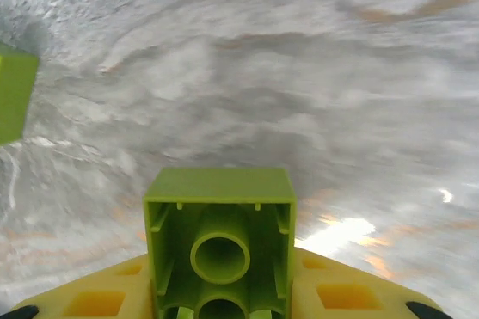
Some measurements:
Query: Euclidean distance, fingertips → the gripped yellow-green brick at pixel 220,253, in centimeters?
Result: Roughly 1.4 centimeters.
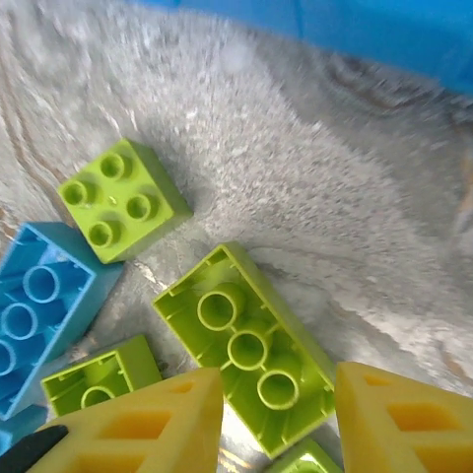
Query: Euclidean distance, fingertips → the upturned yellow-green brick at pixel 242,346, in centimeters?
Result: Roughly 3.5 centimeters.
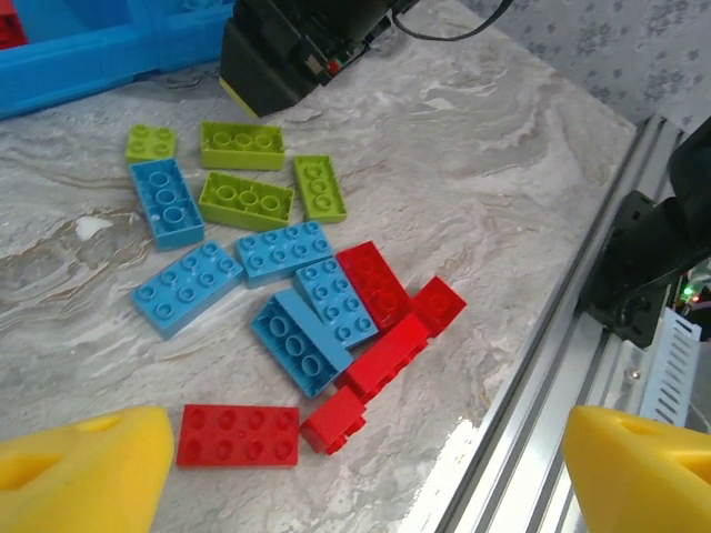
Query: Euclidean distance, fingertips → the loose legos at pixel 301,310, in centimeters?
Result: Roughly 18.5 centimeters.
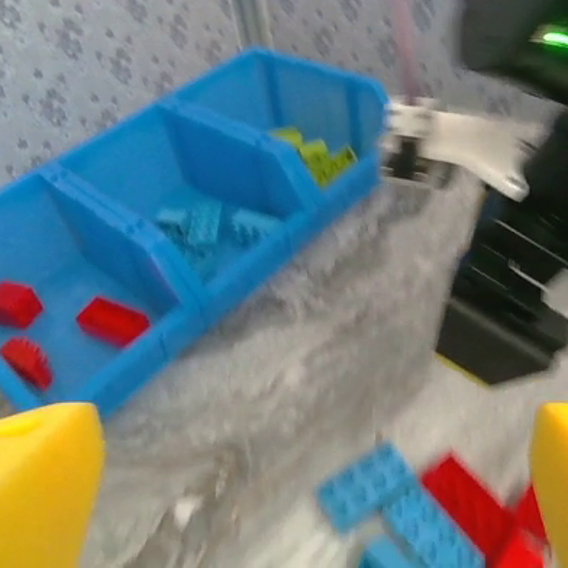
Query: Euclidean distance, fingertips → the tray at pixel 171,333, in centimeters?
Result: Roughly 40.1 centimeters.
